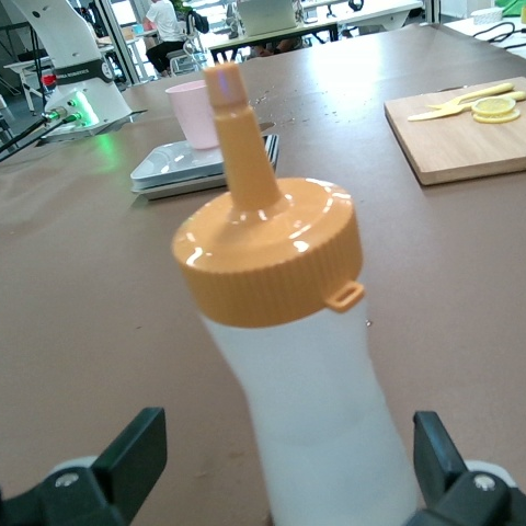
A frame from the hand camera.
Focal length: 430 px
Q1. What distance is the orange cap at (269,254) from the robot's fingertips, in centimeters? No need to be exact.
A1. 9 cm

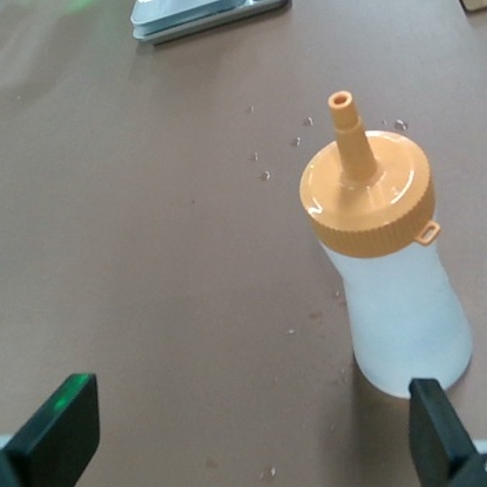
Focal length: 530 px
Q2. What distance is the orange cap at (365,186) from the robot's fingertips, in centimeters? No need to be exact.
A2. 8 cm

